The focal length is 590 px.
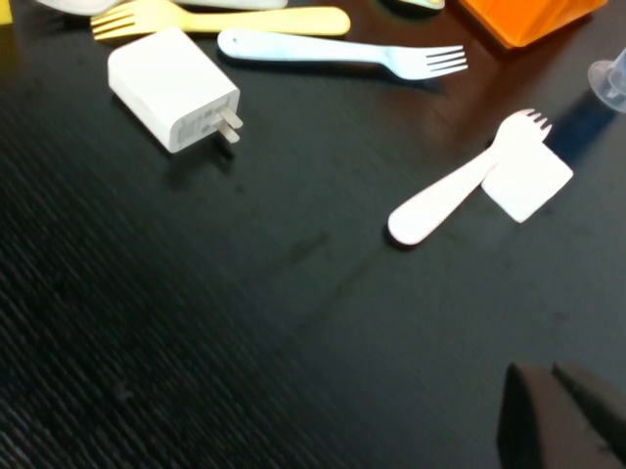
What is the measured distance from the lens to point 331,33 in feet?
1.285

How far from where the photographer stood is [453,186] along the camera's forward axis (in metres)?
0.347

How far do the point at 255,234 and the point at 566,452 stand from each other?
0.231 m

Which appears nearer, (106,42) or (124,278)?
(124,278)

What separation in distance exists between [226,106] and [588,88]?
277 mm

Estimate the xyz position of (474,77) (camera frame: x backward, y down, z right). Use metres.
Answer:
(-0.408, -0.116, 0.112)

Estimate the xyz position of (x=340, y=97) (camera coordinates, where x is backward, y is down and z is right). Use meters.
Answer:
(-0.364, -0.092, 0.018)

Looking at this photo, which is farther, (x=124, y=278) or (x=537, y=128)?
(x=537, y=128)

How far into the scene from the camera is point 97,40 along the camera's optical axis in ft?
1.095

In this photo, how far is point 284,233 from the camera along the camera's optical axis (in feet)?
1.008

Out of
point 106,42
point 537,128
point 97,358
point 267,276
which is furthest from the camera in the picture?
point 537,128

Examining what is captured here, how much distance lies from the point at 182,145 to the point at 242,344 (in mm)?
112

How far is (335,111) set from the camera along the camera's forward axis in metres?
0.357

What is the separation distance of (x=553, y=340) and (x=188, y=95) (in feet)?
0.756

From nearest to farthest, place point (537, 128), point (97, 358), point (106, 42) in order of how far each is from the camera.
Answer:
point (97, 358) < point (106, 42) < point (537, 128)

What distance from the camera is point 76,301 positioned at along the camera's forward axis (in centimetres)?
26.3

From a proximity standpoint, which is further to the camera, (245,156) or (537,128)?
(537,128)

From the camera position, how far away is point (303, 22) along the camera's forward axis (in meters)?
0.385

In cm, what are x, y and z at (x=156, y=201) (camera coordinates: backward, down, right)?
(-29.6, -2.3, -7.7)

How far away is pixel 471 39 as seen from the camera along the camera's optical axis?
1.401 ft

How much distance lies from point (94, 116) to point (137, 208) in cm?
5.9

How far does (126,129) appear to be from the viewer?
1.022 feet

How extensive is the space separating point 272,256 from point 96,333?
3.54 inches
